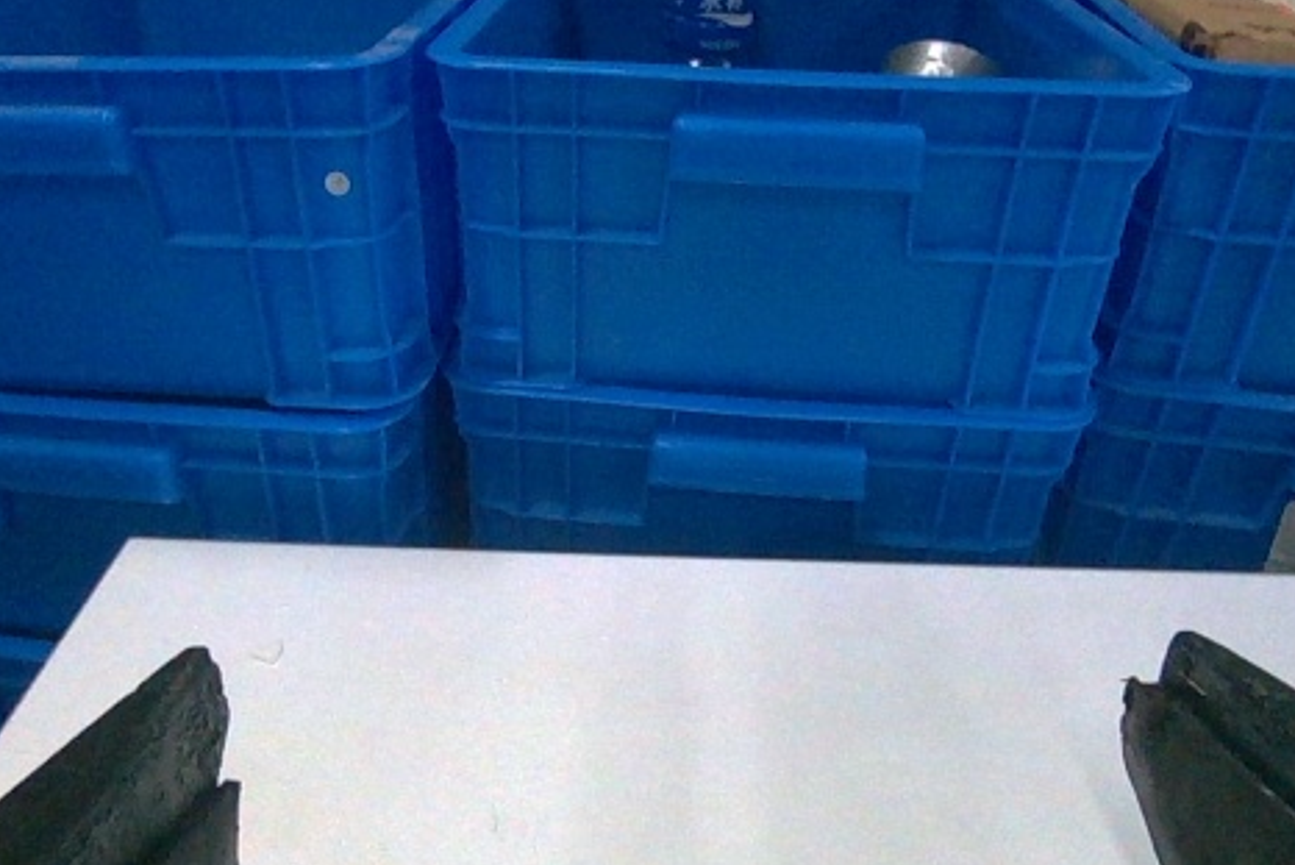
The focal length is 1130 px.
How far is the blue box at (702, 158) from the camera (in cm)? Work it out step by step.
Actual span ~ 29.2 cm
Edge pixels: (456, 150), (1139, 174)
Span in the image = sqrt((1139 - 456)**2 + (174 - 150)**2) = 683 px
Distance = focal length * actual span / span in the image = 1130 * 29.2 / 683 = 48.3 cm
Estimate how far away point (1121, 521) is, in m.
0.60
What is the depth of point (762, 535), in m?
0.58
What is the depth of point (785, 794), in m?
0.41
